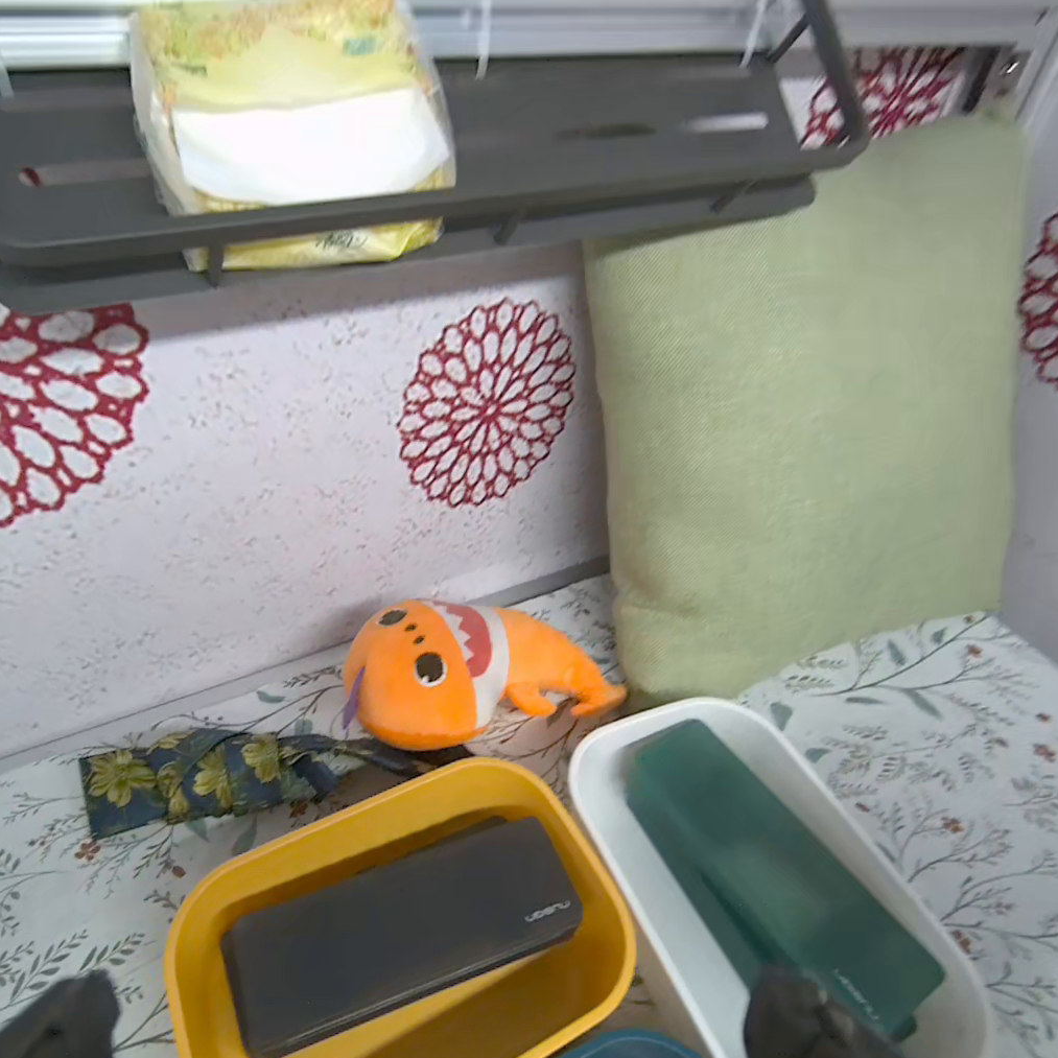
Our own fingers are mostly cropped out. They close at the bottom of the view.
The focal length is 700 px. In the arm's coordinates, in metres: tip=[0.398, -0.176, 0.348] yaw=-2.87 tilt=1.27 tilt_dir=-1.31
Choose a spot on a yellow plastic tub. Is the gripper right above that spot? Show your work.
Yellow plastic tub: at (193, 972)
Going straight down, the gripper lands: below the image
Error right in the image ≈ -0.126 m
Error up in the image ≈ 0.114 m
Image right, in the arm's axes = (cos(yaw), sin(yaw)) = (cos(-2.87), sin(-2.87)) = (-0.963, -0.268)
Image up, in the arm's axes = (-sin(yaw), cos(yaw)) = (0.268, -0.963)
Move = error right × image right + error up × image up = -0.126 × (-0.963, -0.268) + 0.114 × (0.268, -0.963) = (0.152, -0.076) m
New position = tip + move = (0.398, -0.176) + (0.152, -0.076) = (0.550, -0.252) m
Distance to move = √(0.152² + (-0.076)²) = 0.170 m
Lined up (within 0.02 m)? 0.170 ≥ 0.02, so no
